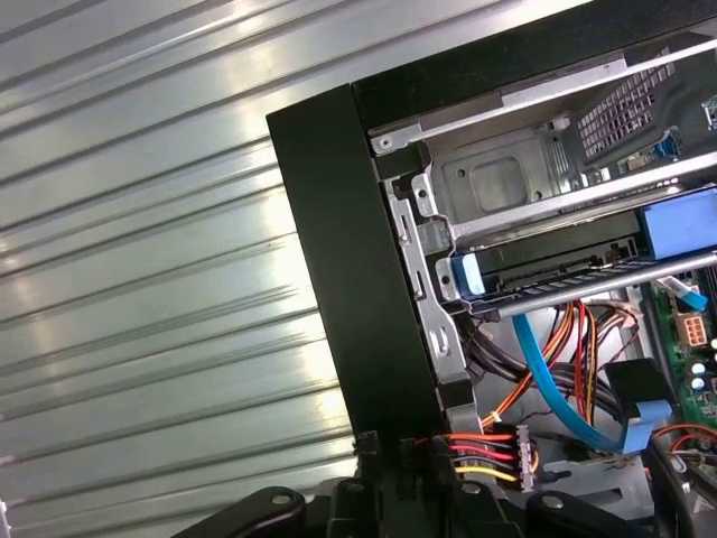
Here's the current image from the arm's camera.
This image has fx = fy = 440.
In the real scene, the disk seen at (560, 270) and the black power connector seen at (524, 457) are separated by 75 millimetres, point to point.
From the look of it, the black power connector seen at (524, 457) is 168 millimetres from the camera.
The nearer to the camera, of the disk seen at (560, 270) and the spot at pixel (197, 246), is the disk seen at (560, 270).
Relative to the camera, the spot at pixel (350, 127) sits at a depth of 166 millimetres.
The spot at pixel (212, 130) appears at a camera distance of 356 millimetres.
